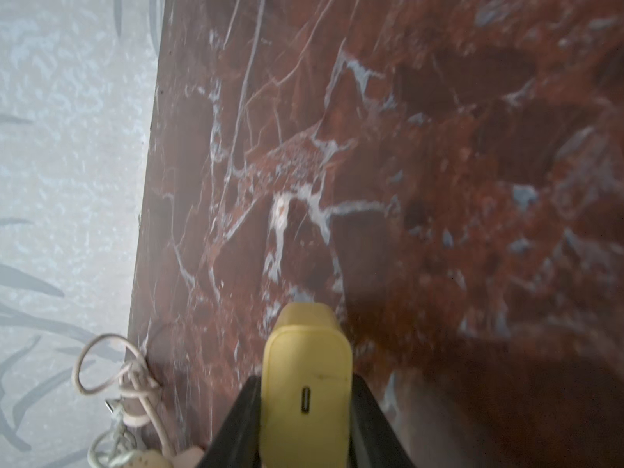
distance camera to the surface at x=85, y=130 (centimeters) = 35.5
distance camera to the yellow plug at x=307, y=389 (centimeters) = 8.0
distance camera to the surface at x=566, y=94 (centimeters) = 7.5
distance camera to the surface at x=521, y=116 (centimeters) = 8.2
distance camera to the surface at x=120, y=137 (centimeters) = 38.3
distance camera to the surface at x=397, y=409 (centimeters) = 10.5
